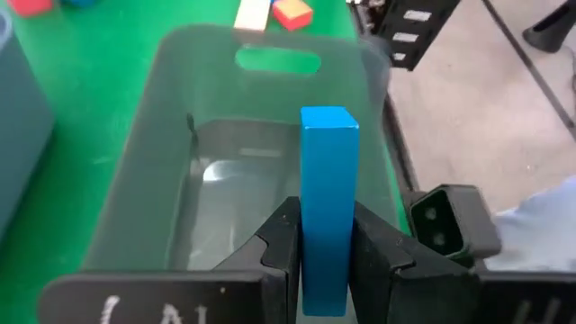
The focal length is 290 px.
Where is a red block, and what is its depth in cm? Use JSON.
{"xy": [294, 17], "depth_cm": 30.1}
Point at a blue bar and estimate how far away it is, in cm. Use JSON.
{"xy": [328, 148], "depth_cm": 7.5}
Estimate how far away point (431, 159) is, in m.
1.254
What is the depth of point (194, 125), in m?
0.226
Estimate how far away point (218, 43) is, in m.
0.184
